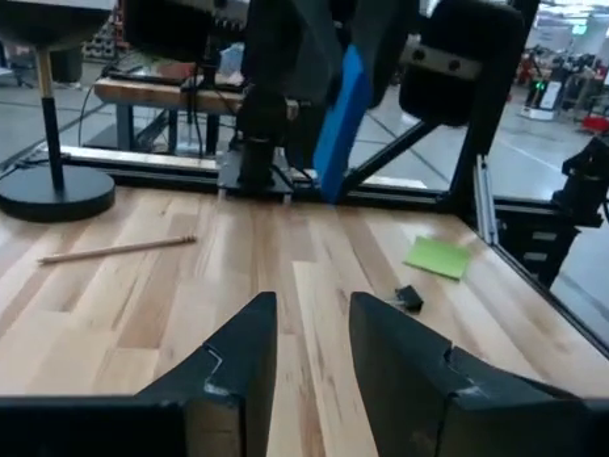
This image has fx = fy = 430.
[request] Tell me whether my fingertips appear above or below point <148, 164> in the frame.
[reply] The fingertips appear below point <148, 164> in the frame.
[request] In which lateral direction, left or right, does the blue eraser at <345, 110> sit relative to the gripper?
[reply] Should be right.
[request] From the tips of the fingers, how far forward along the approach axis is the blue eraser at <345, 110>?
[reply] 5.4cm.
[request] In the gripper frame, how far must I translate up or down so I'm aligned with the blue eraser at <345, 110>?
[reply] About 4.7cm up.
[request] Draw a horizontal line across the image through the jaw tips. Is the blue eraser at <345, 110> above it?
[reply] Yes.
